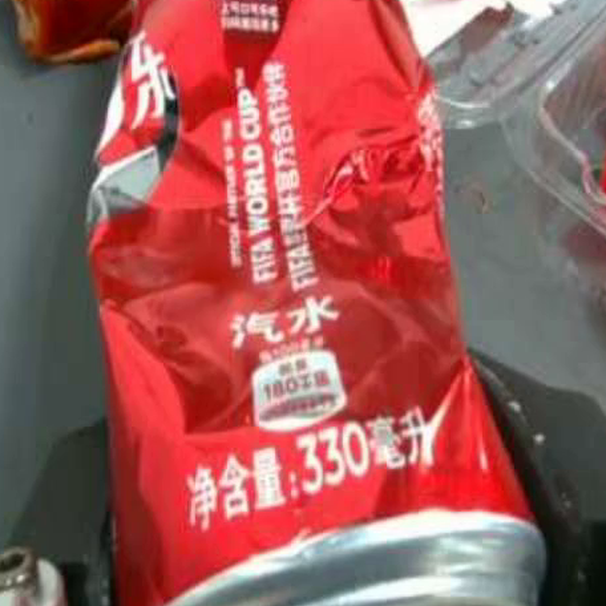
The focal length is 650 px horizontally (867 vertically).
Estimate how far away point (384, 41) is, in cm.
11.3
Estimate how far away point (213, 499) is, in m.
0.08
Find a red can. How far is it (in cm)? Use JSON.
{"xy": [332, 546], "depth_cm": 7.8}
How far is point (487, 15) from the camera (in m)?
0.23
